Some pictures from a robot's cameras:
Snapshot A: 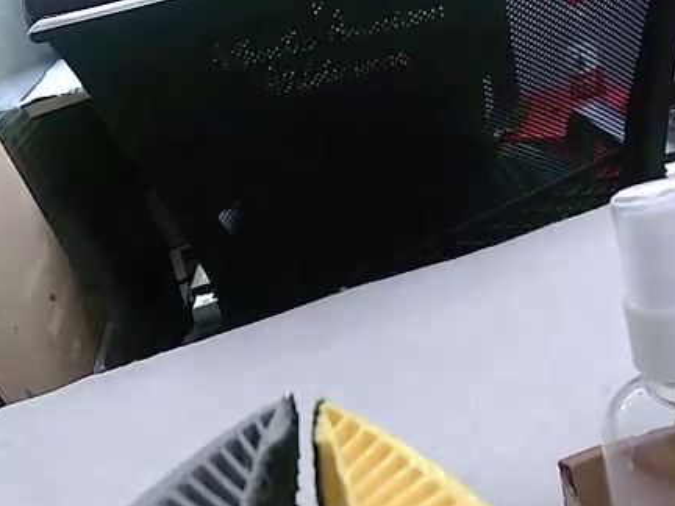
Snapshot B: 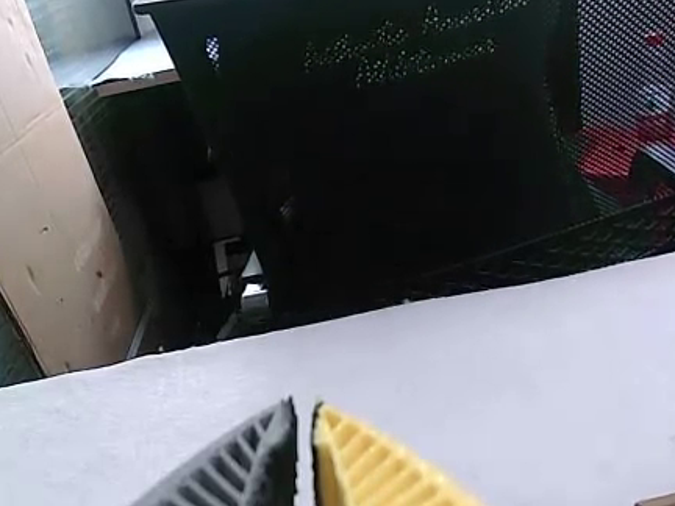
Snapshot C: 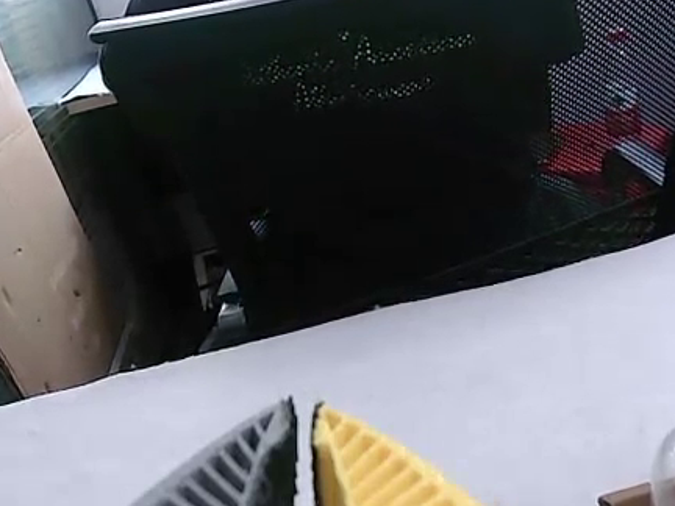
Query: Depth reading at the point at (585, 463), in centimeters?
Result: roughly 30.3 cm
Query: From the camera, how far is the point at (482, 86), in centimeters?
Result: roughly 53.0 cm
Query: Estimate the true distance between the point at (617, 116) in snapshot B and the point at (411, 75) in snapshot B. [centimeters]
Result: roughly 16.9 cm
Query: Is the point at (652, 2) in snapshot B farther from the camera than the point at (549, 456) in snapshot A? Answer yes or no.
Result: yes
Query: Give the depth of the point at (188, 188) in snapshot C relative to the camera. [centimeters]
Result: roughly 57.4 cm
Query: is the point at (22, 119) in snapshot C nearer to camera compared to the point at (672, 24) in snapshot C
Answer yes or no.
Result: no
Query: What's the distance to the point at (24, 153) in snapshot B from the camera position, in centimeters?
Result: roughly 99.5 cm
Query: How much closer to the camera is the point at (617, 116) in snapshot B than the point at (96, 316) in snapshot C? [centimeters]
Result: 61.0 cm
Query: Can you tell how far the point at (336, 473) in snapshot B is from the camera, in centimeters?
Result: roughly 10.4 cm
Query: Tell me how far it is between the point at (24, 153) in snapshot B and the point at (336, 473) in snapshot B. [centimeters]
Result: roughly 100.6 cm
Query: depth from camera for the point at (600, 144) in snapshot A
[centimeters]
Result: roughly 60.9 cm
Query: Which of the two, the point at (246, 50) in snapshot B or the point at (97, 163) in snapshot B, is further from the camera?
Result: the point at (97, 163) in snapshot B
